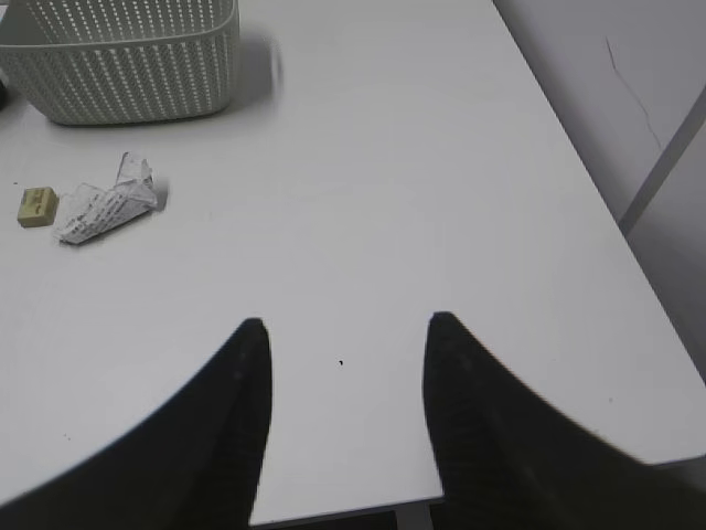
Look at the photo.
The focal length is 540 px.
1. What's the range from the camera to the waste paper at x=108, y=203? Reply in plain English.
The camera sees the waste paper at x=108, y=203 at a depth of 41.2 cm.
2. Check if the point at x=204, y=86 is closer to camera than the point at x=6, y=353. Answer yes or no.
no
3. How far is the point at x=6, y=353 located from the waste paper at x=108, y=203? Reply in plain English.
Measured in 3D, the distance from the point at x=6, y=353 to the waste paper at x=108, y=203 is 12.4 cm.
